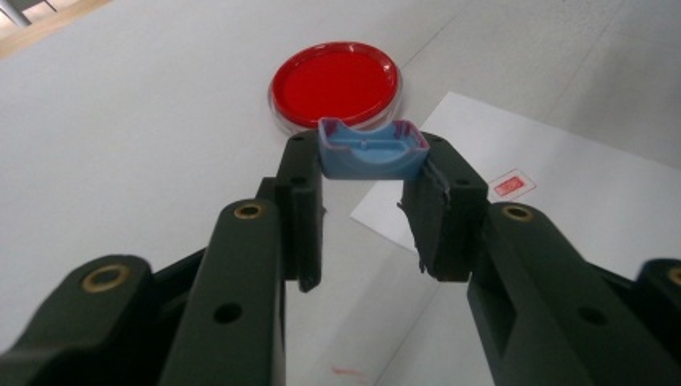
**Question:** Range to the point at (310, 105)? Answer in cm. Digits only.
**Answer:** 19.9

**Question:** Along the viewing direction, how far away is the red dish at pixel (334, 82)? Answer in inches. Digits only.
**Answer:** 8.2

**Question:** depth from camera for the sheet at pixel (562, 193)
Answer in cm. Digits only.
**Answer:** 16.4

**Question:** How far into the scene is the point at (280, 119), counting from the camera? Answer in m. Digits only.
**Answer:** 0.199

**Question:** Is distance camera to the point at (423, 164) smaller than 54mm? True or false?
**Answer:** false

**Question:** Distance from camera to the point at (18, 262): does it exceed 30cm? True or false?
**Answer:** false

